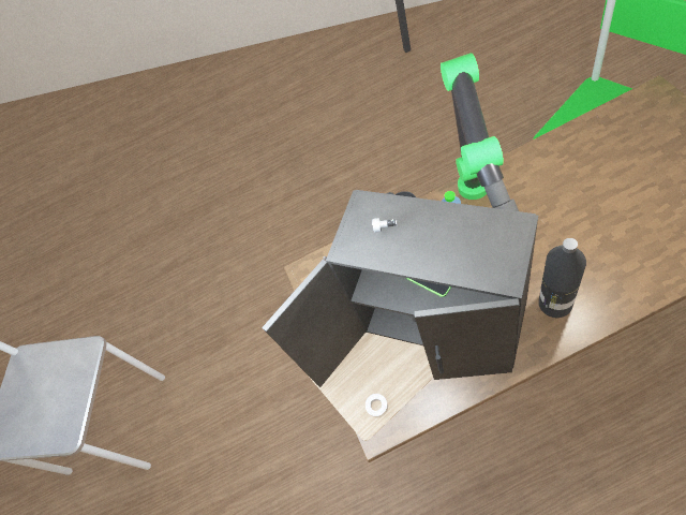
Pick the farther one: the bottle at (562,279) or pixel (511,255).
the bottle at (562,279)
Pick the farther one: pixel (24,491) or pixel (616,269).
pixel (24,491)
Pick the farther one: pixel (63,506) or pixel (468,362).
pixel (63,506)
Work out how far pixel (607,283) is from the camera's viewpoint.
4.6 feet
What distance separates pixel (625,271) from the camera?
4.6 feet
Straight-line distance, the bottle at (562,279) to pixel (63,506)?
7.2 feet
